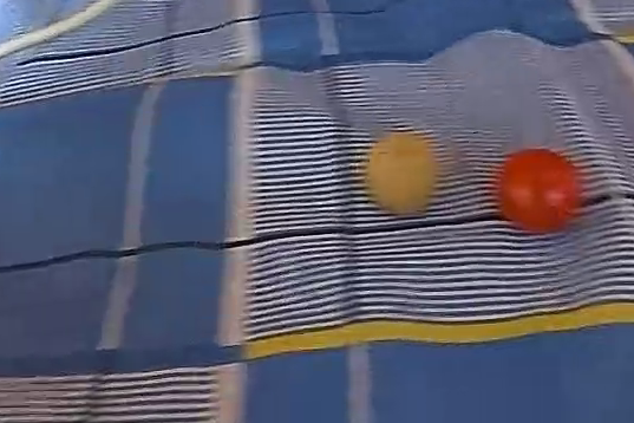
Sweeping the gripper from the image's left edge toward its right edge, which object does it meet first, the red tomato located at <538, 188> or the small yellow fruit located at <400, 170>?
the small yellow fruit
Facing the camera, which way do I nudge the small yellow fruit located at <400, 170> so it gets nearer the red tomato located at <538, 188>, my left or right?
left
